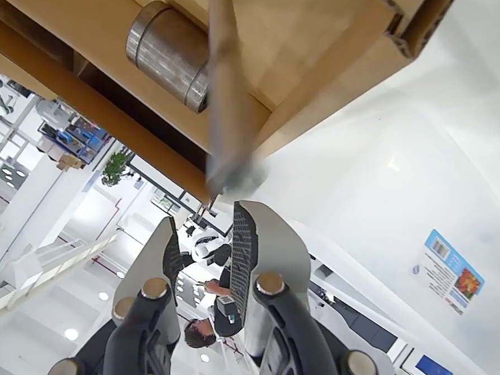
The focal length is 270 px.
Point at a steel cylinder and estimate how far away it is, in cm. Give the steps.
Position in the image: (167, 50)
Edge pixels: (155, 82), (200, 24)
Size in pixels = sqrt((200 - 155)**2 + (82 - 24)**2) = 73 px
Real size ~ 5.4 cm
Depth = focal length * real size / size in pixels = 270 * 5.4 / 73 = 20.0 cm
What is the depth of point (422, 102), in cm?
12.9
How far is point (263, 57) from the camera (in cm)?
18.2
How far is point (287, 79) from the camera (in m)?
0.187
